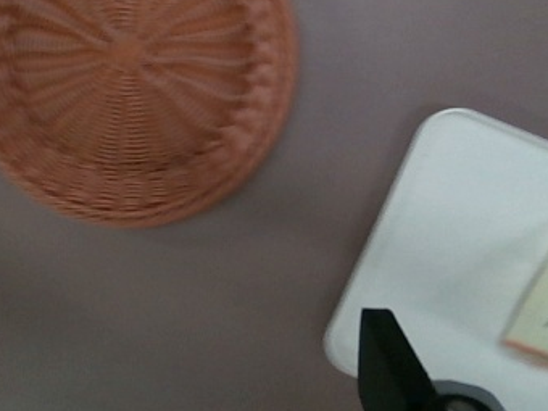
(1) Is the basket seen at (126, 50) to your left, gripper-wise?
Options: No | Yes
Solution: Yes
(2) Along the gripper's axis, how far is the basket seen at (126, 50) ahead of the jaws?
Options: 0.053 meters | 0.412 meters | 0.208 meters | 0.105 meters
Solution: 0.412 meters
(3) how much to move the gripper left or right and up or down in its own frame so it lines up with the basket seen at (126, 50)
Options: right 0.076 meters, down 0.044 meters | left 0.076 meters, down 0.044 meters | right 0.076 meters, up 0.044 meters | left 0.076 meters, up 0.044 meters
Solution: left 0.076 meters, up 0.044 meters
